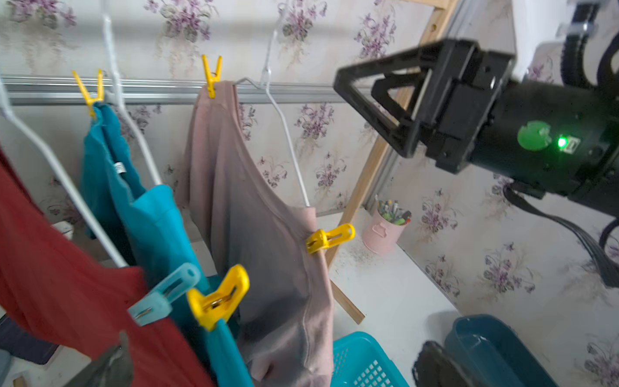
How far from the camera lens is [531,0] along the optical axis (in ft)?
0.598

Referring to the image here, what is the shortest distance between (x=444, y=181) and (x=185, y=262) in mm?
872

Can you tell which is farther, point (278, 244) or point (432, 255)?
point (432, 255)

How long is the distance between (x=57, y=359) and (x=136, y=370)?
0.410m

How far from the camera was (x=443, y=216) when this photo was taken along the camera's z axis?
3.003 ft

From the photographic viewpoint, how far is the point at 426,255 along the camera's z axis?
0.975 meters

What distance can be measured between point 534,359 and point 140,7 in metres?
1.009

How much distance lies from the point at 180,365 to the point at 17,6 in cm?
51.3

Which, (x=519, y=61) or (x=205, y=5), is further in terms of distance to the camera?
(x=205, y=5)

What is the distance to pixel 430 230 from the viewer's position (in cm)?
95.6

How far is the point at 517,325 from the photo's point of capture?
79.5 cm

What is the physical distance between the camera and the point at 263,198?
1.070 ft

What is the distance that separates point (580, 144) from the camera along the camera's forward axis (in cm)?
16.9

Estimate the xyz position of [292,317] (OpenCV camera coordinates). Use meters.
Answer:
(-0.019, 0.117, 0.295)

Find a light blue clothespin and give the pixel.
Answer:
(164,293)

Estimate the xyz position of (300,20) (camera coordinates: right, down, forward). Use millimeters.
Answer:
(-23, -336, 607)

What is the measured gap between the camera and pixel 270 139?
738mm

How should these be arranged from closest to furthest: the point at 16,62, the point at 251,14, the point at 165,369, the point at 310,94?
the point at 165,369 < the point at 16,62 < the point at 251,14 < the point at 310,94
